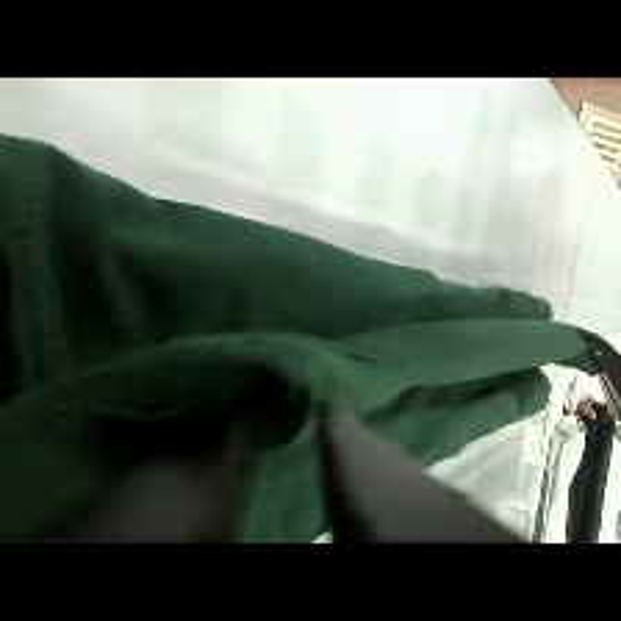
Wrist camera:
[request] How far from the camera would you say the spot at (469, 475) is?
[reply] I'd say 64.7 cm.
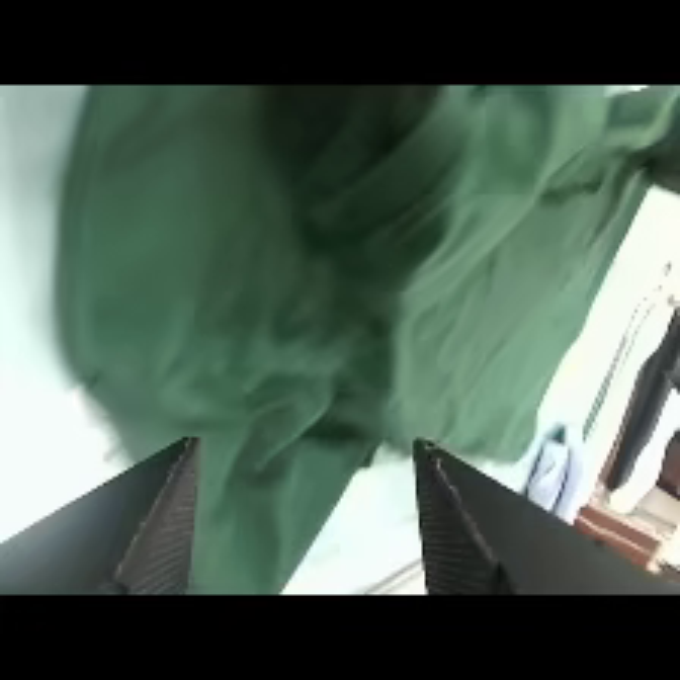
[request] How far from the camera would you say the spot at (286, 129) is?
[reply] I'd say 27.8 cm.
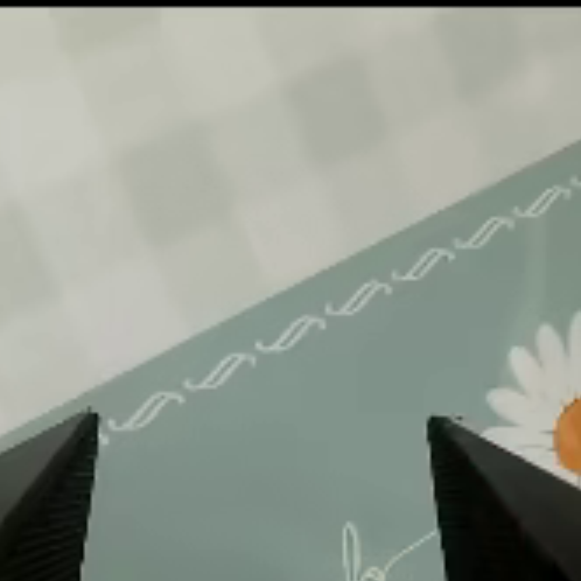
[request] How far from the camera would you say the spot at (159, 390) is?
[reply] I'd say 34.8 cm.
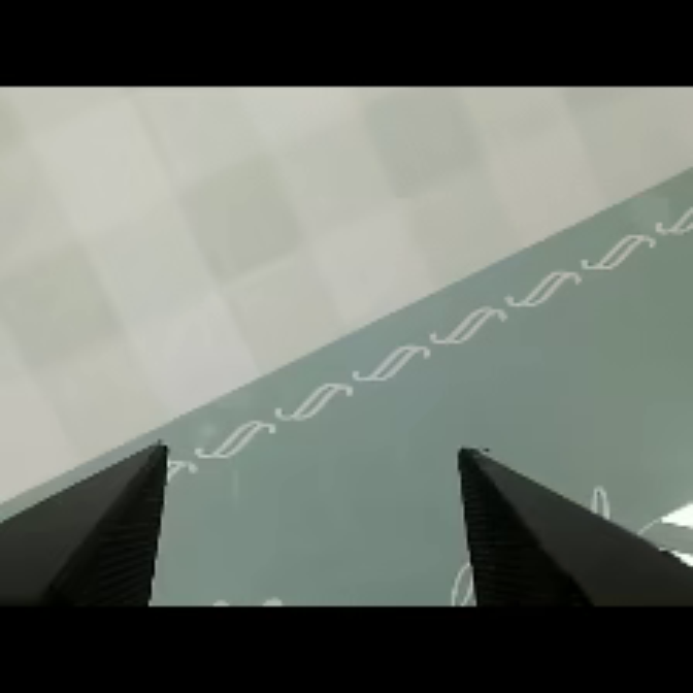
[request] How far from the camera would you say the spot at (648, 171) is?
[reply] I'd say 31.2 cm.
